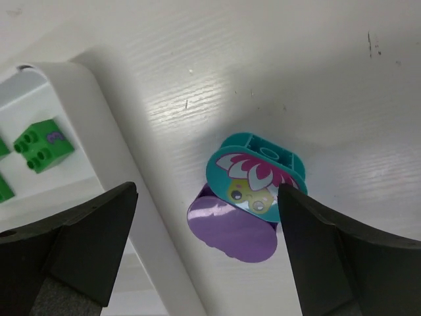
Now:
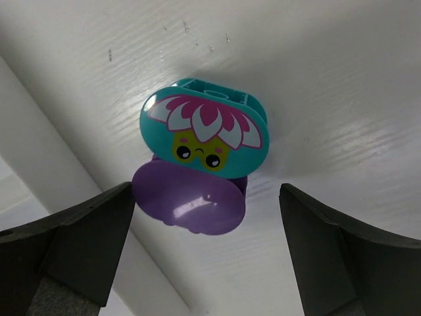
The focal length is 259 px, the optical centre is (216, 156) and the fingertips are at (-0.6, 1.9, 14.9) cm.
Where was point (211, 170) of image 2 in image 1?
[255, 212]
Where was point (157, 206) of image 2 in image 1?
[204, 230]
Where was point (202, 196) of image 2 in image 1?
[243, 230]
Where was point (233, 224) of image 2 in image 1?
[264, 257]
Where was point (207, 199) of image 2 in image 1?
[247, 234]
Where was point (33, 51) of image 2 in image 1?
[126, 90]
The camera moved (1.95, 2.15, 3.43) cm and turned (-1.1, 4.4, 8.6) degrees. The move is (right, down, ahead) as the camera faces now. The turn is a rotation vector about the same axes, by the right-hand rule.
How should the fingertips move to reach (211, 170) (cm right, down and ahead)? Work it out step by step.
In image 1: (255, 212)
Lens distortion: small
With the camera's turn undone = (255, 212) rotated by (1.1, -4.4, -8.6) degrees = (242, 201)
Disparity in x = 242 - 211 = 31 px
Pixels from centre = 242 - 216 = 26 px
Depth = (focal length * move right - pixels from centre * move ahead) / disparity = (259 * 1.95 - 26 * 3.43) / 31 = (505.05 - 89.18) / 31 = 415.87 / 31 = 13.4 cm
Right of the camera = (x - centre x) * depth / focal length = (211 - 216) * 13.4 / 259 = -0.3 cm
Down from the camera = (y - centre y) * depth / focal length = (170 - 156) * 13.4 / 259 = 0.7 cm
From the fingertips = (right, down, depth) - fingertips = (-0.3, 0.7, 13.4) - (-0.6, 1.9, 14.9) = (0.3, -1.2, -1.5) cm
Would the fingertips close on that exact spot? no
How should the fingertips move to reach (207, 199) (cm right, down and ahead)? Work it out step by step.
In image 1: (247, 234)
Lens distortion: small
With the camera's turn undone = (247, 234) rotated by (1.1, -4.4, -8.6) degrees = (238, 224)
Disparity in x = 238 - 207 = 31 px
Pixels from centre = 238 - 216 = 22 px
Depth = (focal length * move right - pixels from centre * move ahead) / disparity = (259 * 1.95 - 22 * 3.43) / 31 = (505.05 - 75.46) / 31 = 429.59 / 31 = 13.9 cm
Right of the camera = (x - centre x) * depth / focal length = (207 - 216) * 13.9 / 259 = -0.5 cm
Down from the camera = (y - centre y) * depth / focal length = (199 - 156) * 13.9 / 259 = 2.3 cm
From the fingertips = (right, down, depth) - fingertips = (-0.5, 2.3, 13.9) - (-0.6, 1.9, 14.9) = (0.1, 0.4, -1.0) cm
Would the fingertips close on that exact spot? yes
